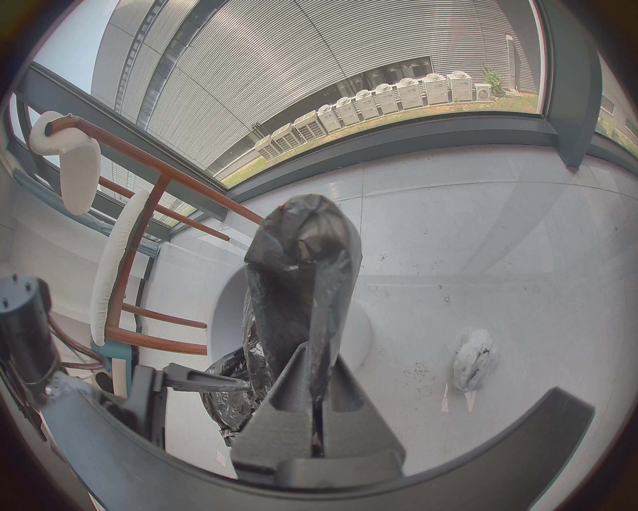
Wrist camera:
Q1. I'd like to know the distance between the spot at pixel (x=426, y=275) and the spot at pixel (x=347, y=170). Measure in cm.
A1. 39.7cm.

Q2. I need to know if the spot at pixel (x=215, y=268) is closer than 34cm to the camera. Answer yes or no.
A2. No.

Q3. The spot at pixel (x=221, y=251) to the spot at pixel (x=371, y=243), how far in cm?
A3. 71.2cm.

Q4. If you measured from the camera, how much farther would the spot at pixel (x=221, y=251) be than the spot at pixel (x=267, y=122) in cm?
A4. 29.8cm.

